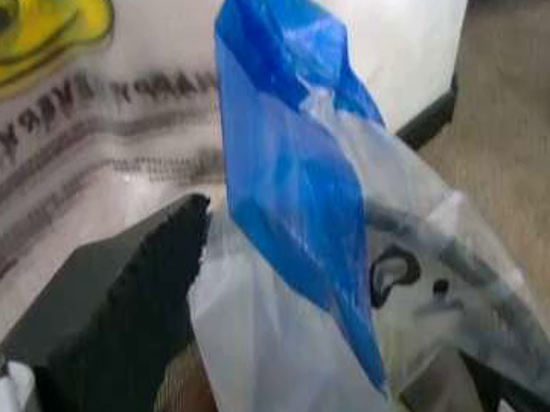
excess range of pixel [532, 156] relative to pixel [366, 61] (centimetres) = 15
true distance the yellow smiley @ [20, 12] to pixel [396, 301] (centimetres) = 25
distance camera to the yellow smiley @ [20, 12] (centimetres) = 31
